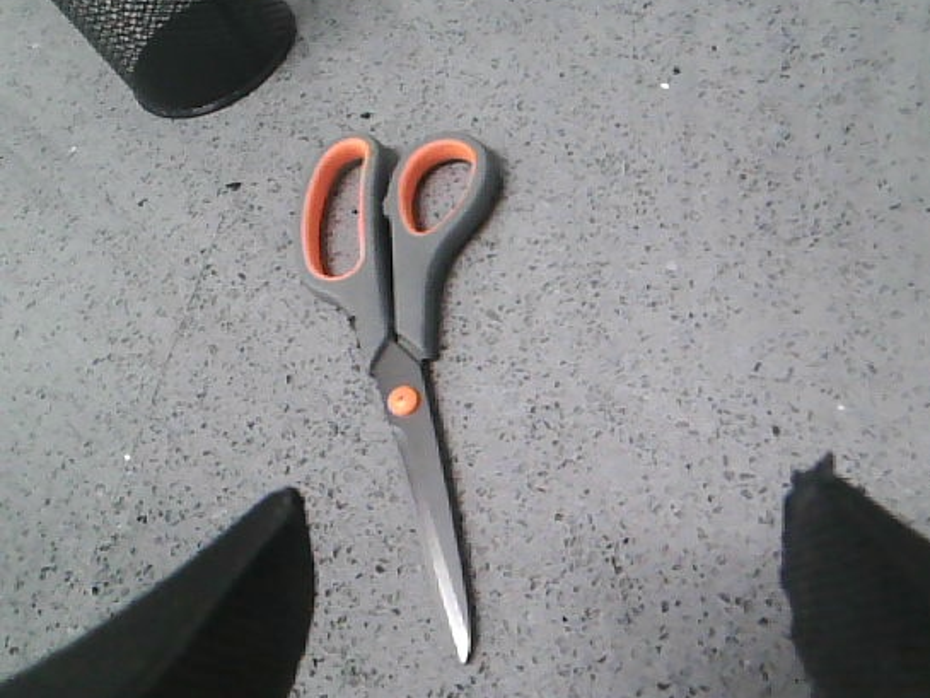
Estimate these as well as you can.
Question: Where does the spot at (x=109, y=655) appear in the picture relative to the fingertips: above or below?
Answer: The spot at (x=109, y=655) appears below the fingertips in the picture.

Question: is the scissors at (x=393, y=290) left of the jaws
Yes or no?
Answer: Yes

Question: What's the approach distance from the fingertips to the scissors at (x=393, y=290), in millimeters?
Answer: Still 178 millimeters.

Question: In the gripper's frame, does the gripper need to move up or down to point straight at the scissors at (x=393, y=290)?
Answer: The gripper should go down.

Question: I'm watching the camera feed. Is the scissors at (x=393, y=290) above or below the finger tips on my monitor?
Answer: In the image, the scissors at (x=393, y=290) is above the finger tips.

